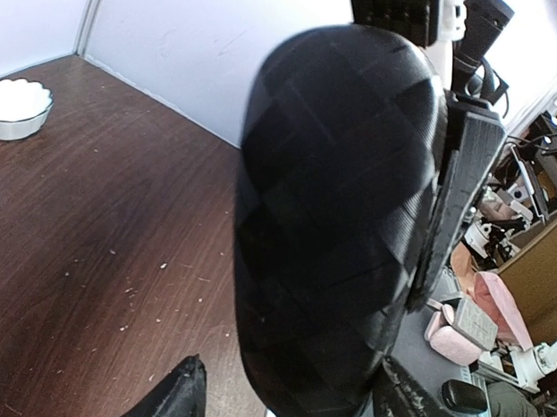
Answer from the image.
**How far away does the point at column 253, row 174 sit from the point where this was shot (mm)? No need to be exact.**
That's 85 mm.

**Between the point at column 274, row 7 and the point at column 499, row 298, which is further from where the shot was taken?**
It's the point at column 499, row 298.

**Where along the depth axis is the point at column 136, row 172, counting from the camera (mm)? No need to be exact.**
That's 444 mm.

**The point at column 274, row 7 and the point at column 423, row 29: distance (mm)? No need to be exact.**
It's about 567 mm.

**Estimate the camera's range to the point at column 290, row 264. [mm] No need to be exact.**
85 mm or so.

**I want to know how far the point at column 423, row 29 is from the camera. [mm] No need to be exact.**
Roughly 91 mm.

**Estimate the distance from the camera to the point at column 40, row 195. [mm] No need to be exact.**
I'd estimate 316 mm.

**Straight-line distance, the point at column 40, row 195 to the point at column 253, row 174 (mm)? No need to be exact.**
Just about 387 mm.

